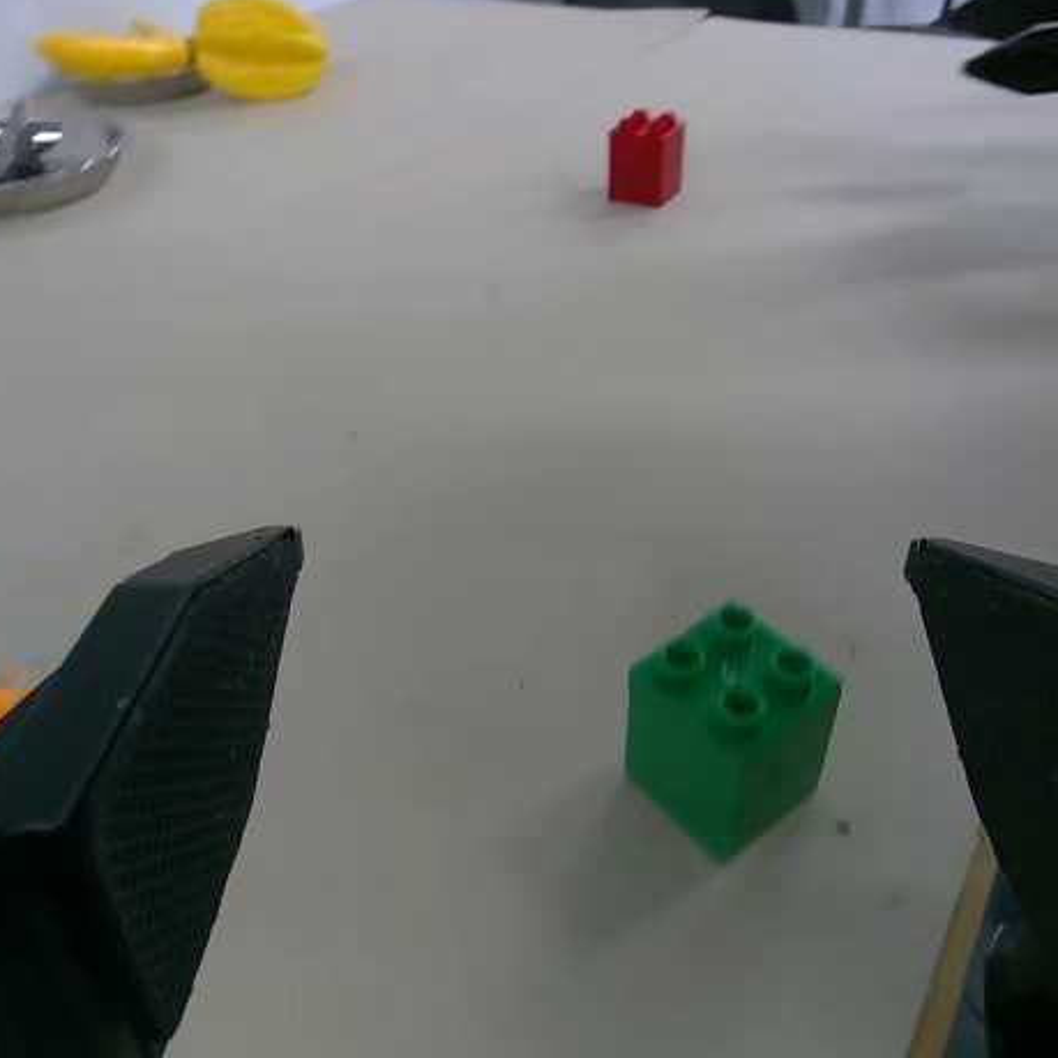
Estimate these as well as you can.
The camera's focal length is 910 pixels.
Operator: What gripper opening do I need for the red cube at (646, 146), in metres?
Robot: Roughly 0.037 m
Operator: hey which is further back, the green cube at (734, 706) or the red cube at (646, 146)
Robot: The red cube
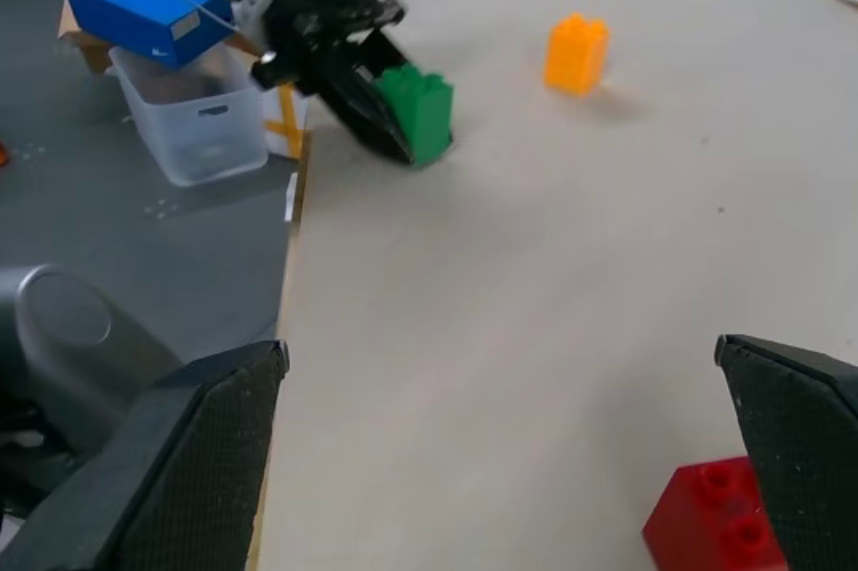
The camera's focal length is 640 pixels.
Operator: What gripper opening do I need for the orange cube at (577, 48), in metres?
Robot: Roughly 0.036 m
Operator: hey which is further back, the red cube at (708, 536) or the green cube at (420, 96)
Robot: The green cube
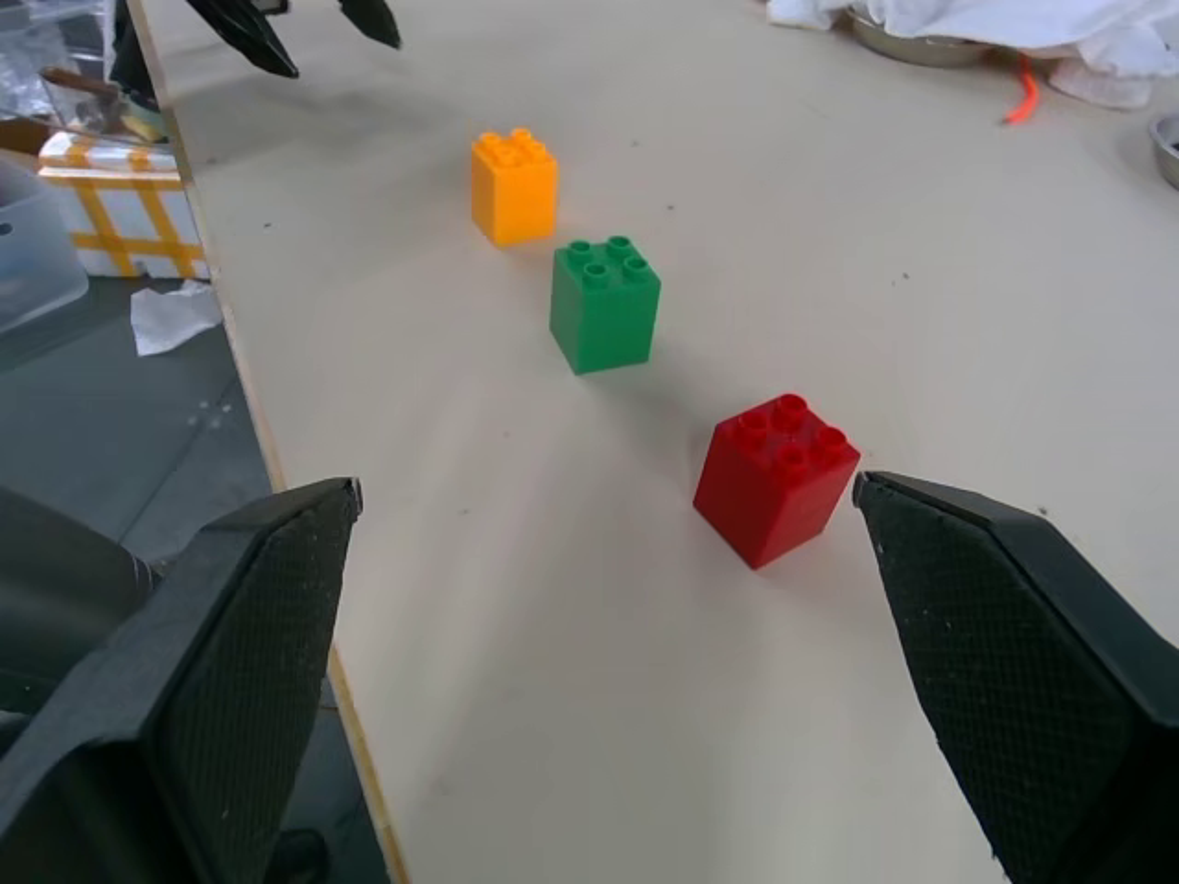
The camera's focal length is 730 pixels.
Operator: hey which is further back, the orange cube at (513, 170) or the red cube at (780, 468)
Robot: The orange cube
